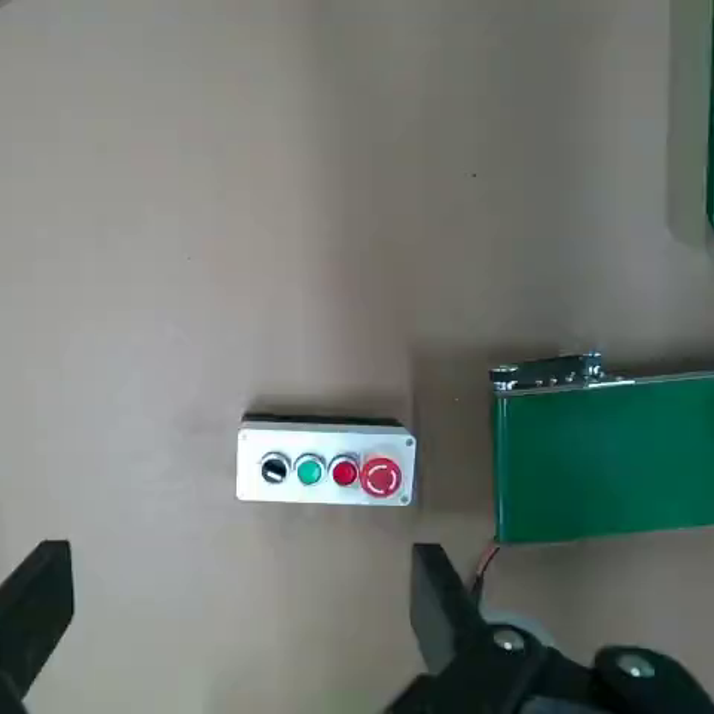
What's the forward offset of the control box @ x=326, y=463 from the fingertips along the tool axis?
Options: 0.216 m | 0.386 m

0.386 m

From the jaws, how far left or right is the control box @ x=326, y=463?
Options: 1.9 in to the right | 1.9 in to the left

1.9 in to the right

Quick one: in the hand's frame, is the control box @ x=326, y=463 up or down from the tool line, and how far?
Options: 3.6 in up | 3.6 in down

3.6 in down

